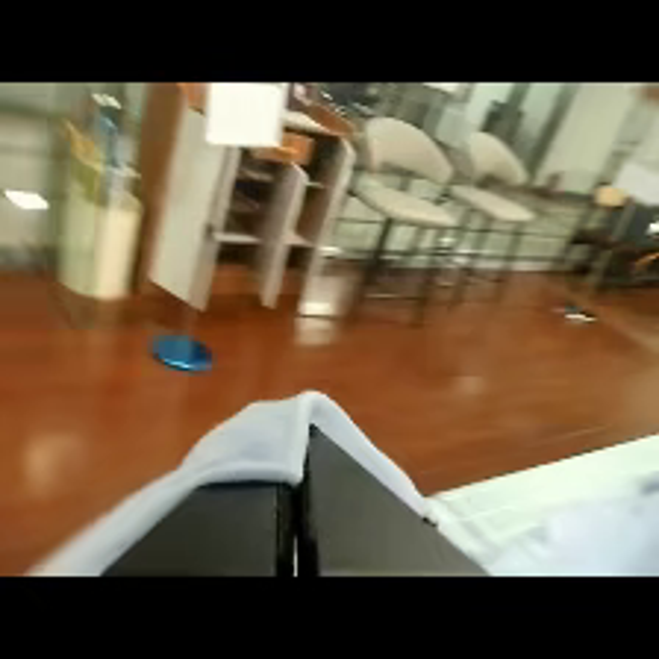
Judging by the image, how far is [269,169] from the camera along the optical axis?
90.46 inches

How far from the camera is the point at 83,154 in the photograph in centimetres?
189.2
